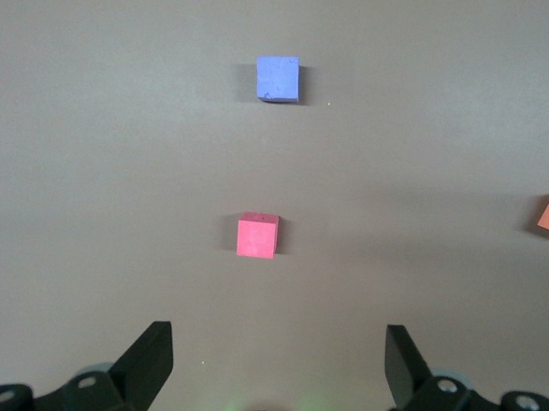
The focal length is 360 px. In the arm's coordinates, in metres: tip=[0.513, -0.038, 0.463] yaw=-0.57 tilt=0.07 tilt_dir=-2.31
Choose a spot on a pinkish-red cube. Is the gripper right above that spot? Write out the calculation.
Pinkish-red cube: at (256, 234)
Spot straight below the gripper: (299, 202)
Gap right in the picture ≈ -0.069 m
Gap up in the picture ≈ -0.044 m
Picture right, in the arm's axes = (cos(yaw), sin(yaw)) = (cos(-0.57), sin(-0.57)) = (0.842, -0.540)
Picture up, in the arm's axes = (-sin(yaw), cos(yaw)) = (0.540, 0.842)
Move = gap right × picture right + gap up × picture up = -0.069 × (0.842, -0.540) + (-0.044) × (0.540, 0.842) = (-0.082, 0.000) m
Goal = tip + move = (0.513, -0.038) + (-0.082, 0.000) = (0.431, -0.038) m
Length of the move = √((-0.082)² + 0.000²) = 0.082 m
Lined up (within 0.02 m)? 0.082 ≥ 0.02, so no
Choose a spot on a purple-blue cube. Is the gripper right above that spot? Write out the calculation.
Purple-blue cube: at (278, 79)
Spot straight below the gripper: (299, 202)
Gap right in the picture ≈ -0.026 m
Gap up in the picture ≈ 0.192 m
Picture right, in the arm's axes = (cos(yaw), sin(yaw)) = (cos(-0.57), sin(-0.57)) = (0.842, -0.540)
Picture up, in the arm's axes = (-sin(yaw), cos(yaw)) = (0.540, 0.842)
Move = gap right × picture right + gap up × picture up = -0.026 × (0.842, -0.540) + 0.192 × (0.540, 0.842) = (0.082, 0.176) m
Goal = tip + move = (0.513, -0.038) + (0.082, 0.176) = (0.595, 0.138) m
Length of the move = √(0.082² + 0.176²) = 0.194 m
Lined up (within 0.02 m)? 0.194 ≥ 0.02, so no
